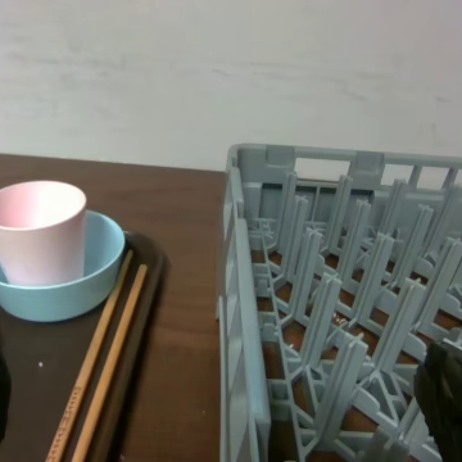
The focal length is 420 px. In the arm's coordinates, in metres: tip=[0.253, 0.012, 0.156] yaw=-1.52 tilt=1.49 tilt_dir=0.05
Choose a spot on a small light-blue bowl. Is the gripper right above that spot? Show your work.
Small light-blue bowl: pixel (49, 303)
Going straight down, the gripper lands: below the image
Error right in the image ~ -0.114 m
Error up in the image ~ 0.178 m
Image right, in the arm's axes = (cos(yaw), sin(yaw)) = (cos(-1.52), sin(-1.52)) = (0.051, -0.999)
Image up, in the arm's axes = (-sin(yaw), cos(yaw)) = (0.999, 0.051)
Move = error right * image right + error up * image up = -0.114 * (0.051, -0.999) + 0.178 * (0.999, 0.051) = (0.172, 0.123) m
Goal = tip + move = (0.253, 0.012) + (0.172, 0.123) = (0.425, 0.135) m
Distance to move = sqrt(0.172**2 + 0.123**2) = 0.211 m
Lined up (within 0.02 m)? 0.211 >= 0.02, so no
